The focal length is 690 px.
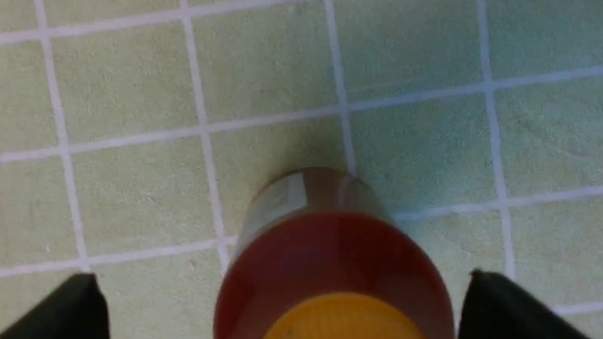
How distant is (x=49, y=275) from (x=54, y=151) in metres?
0.043

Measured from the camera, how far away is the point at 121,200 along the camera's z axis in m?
0.233

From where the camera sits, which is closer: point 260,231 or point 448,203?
point 260,231

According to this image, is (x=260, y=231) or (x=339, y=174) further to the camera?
(x=339, y=174)

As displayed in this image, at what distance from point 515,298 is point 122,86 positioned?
0.533 feet

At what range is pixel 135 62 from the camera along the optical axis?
229 mm

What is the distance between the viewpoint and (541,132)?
0.761 ft

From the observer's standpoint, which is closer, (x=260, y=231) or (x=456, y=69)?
(x=260, y=231)

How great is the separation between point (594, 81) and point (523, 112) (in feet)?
0.081

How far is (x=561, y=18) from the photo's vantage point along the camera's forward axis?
228 millimetres

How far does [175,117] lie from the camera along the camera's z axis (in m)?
0.231

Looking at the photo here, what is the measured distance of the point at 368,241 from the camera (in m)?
0.138

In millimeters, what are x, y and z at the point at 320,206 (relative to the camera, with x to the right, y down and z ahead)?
(4, 8, 149)

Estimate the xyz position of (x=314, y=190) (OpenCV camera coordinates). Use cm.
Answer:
(0.3, 0.5, 17.9)

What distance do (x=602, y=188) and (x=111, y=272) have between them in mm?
168

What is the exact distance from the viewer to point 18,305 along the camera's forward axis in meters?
0.237

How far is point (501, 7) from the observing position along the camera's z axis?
0.747ft

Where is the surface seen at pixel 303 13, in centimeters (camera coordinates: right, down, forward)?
(0.1, -5.2, 22.8)

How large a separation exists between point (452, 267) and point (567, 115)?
63 mm

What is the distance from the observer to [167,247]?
0.770 ft
